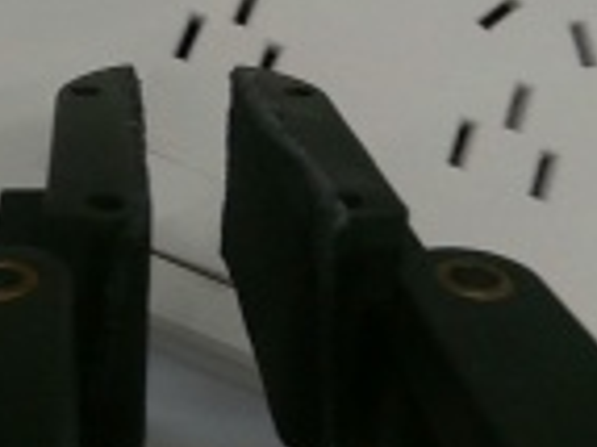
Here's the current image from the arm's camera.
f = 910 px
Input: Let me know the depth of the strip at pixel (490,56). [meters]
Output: 0.146 m
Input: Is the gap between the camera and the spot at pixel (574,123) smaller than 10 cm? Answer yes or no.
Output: no
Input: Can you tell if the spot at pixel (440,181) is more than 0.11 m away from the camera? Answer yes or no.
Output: yes
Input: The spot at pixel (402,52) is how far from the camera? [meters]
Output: 0.143 m
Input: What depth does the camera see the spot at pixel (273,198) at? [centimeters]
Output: 9.0 cm
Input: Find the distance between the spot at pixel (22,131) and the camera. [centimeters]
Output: 12.8 cm
